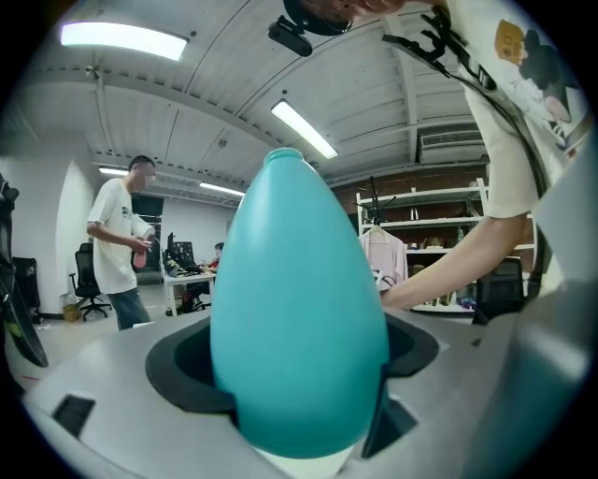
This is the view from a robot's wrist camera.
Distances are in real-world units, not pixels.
Between the point at x=257, y=247 and the point at x=290, y=268, what's the distance?

0.02m

Between the point at x=387, y=210 and the point at x=320, y=170, what's the distance?

1.74m

Between the point at x=225, y=150 and the point at x=417, y=182, what's the distance?

3.75m

Estimate depth: the point at x=320, y=170.

3.11m

Pick the farther one: the point at x=225, y=150 or the point at x=257, y=247.

the point at x=225, y=150

Where along the depth axis is the point at x=290, y=268, counting from the camera?

0.06m

